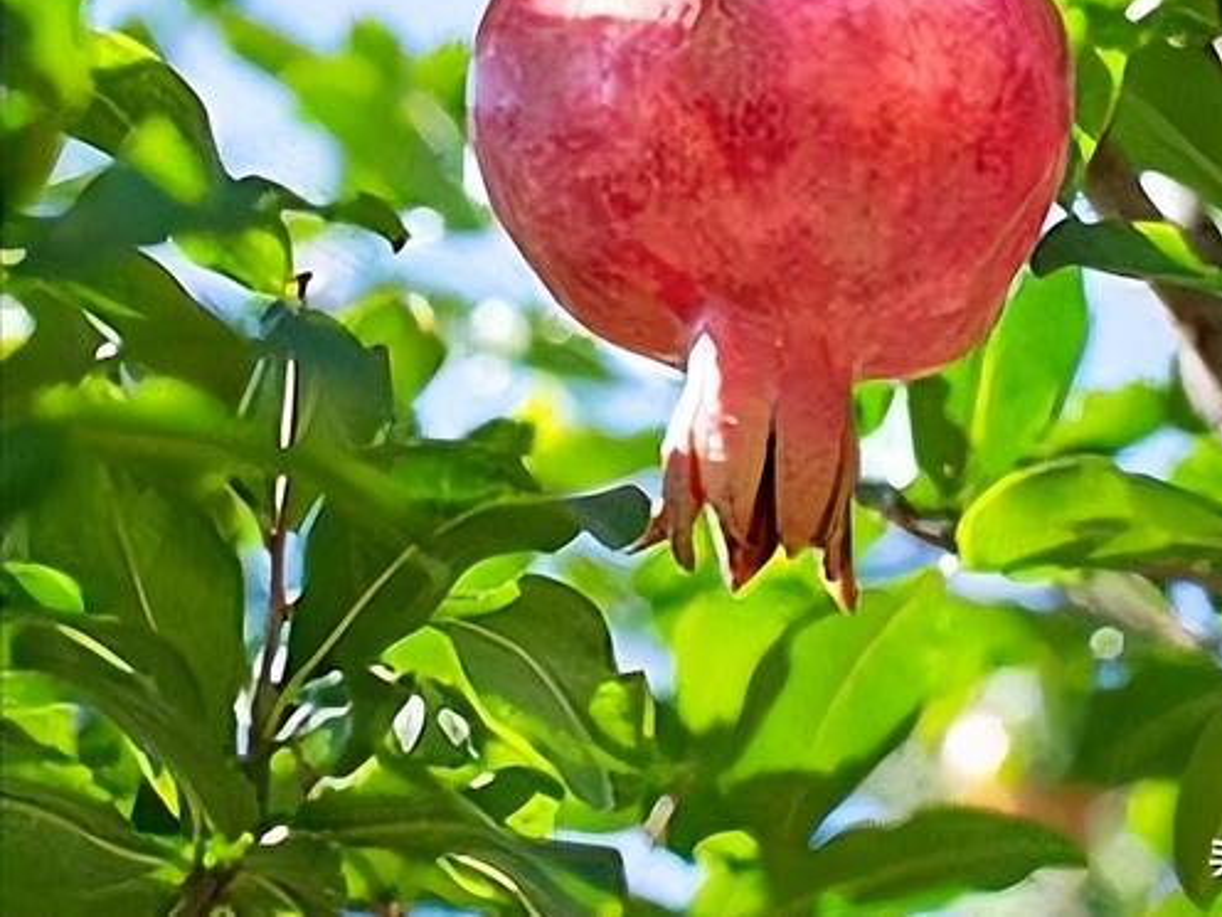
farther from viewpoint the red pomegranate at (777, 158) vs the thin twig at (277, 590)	The thin twig
